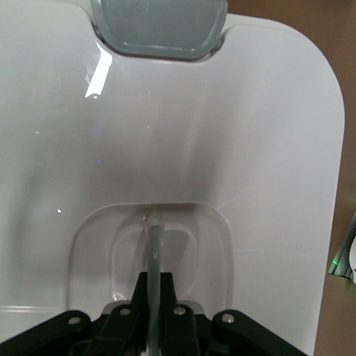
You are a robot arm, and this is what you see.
lens-to-point column 21, row 221 distance (inches) ... 6.4
measured distance point column 197, row 163 to point column 318, row 309 (inches) ... 5.3
farther target (point column 197, row 163, point column 348, row 26) ... point column 348, row 26
true distance point column 21, row 221 to point column 67, row 217 (inches) ... 1.0
